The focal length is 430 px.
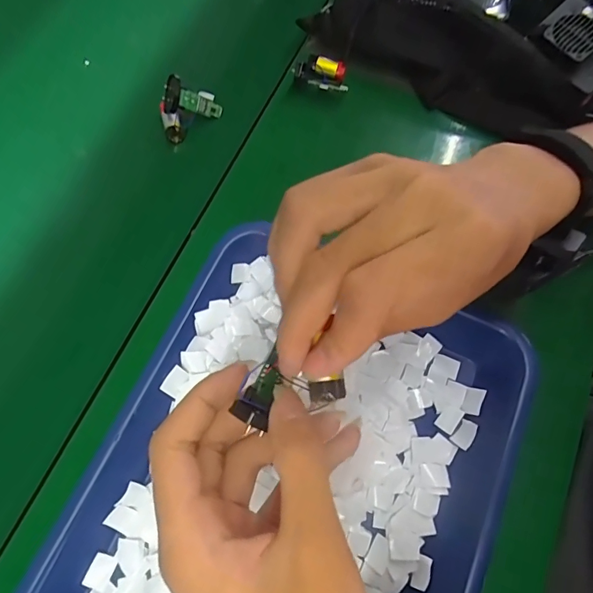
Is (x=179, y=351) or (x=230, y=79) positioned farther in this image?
(x=230, y=79)

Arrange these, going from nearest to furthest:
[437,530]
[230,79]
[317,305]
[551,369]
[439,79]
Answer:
[317,305] < [437,530] < [551,369] < [439,79] < [230,79]

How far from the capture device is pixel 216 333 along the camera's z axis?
1.051 ft

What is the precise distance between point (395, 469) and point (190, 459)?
0.18 meters

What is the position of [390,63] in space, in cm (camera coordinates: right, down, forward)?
(9.0, -22.4, 40.9)

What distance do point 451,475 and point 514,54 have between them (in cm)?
35.3

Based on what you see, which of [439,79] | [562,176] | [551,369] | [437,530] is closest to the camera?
[562,176]

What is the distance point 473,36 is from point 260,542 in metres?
0.41

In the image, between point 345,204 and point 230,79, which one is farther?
point 230,79

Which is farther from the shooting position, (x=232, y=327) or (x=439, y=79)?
(x=439, y=79)

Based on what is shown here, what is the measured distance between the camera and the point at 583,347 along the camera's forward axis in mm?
357

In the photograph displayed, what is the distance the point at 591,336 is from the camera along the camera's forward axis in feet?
1.17

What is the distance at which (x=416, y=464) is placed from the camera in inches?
11.95

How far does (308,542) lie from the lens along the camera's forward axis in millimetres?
149

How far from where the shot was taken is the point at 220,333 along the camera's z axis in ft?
1.05

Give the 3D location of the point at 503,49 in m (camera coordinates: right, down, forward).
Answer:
(0.178, -0.214, 0.368)

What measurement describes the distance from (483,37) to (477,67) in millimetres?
26

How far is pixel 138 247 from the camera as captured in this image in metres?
0.54

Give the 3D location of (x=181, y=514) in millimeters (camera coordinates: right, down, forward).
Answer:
(-41, 78, 151)

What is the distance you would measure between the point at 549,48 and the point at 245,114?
28.7 cm

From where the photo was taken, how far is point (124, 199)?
1.735ft

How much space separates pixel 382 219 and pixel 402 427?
0.677 feet

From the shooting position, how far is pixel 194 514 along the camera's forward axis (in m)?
0.15
